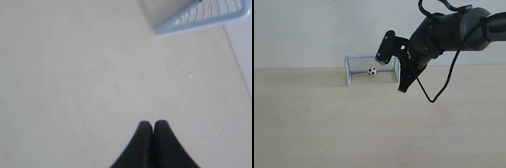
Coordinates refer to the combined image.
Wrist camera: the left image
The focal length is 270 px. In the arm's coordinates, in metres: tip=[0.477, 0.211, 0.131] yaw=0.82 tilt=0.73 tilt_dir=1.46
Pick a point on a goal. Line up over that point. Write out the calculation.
Goal: at (202, 22)
Spot straight below the gripper: (58, 111)
Error right in the image: about 0.099 m
Error up in the image: about 0.080 m
Image right, in the arm's axes = (cos(yaw), sin(yaw)) = (cos(0.82), sin(0.82)) = (0.682, 0.731)
Image up, in the arm's axes = (-sin(yaw), cos(yaw)) = (-0.731, 0.682)
Move = error right * image right + error up * image up = 0.099 * (0.682, 0.731) + 0.080 * (-0.731, 0.682) = (0.009, 0.127) m
New position = tip + move = (0.477, 0.211) + (0.009, 0.127) = (0.486, 0.338) m
Distance to move = sqrt(0.009^2 + 0.127^2) = 0.127 m
Already lined up (within 0.02 m)? 0.127 >= 0.02, so no
